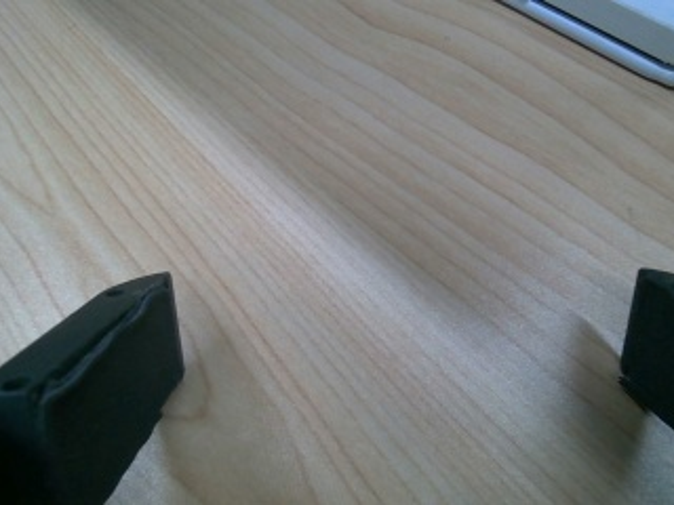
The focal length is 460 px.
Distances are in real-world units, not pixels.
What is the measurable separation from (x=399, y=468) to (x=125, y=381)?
6.2 centimetres

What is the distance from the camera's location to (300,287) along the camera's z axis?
4.88 inches

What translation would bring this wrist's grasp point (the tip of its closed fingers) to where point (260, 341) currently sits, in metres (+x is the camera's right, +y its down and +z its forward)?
(-0.034, 0.016, 0.006)

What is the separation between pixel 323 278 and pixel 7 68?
143 mm

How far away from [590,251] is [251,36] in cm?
13.9

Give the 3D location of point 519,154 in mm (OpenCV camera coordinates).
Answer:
(57, -31, 141)

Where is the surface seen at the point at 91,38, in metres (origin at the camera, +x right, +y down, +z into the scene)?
(-0.092, -0.080, 0.176)

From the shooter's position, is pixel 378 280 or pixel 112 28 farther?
pixel 112 28

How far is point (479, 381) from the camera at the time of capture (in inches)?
4.32

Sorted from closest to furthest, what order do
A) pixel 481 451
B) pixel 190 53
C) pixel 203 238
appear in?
pixel 481 451 → pixel 203 238 → pixel 190 53

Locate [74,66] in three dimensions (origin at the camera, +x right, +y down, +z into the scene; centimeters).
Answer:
(-9.4, -6.7, 16.9)

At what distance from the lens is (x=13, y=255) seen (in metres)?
0.13

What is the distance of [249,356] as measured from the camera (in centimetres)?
11.6

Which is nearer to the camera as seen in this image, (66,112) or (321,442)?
(321,442)

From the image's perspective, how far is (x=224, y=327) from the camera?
0.393ft

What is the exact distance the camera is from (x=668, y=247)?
0.12 meters

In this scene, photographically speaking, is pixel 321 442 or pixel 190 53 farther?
pixel 190 53

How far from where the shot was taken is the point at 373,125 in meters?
0.15

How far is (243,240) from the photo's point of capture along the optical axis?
5.17 inches

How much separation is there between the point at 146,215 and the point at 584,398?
0.419ft

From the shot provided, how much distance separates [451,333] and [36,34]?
0.612ft

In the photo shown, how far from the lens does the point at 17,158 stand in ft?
0.49

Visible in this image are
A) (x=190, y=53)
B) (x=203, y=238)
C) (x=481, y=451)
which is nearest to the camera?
(x=481, y=451)

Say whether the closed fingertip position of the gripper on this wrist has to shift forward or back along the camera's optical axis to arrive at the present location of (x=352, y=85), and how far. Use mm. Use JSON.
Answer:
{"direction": "forward", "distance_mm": 47}

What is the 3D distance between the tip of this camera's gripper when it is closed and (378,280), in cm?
1.2

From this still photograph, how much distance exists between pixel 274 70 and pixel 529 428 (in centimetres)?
13.8

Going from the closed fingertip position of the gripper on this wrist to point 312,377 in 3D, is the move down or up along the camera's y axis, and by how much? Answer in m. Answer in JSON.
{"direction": "down", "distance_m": 0.024}
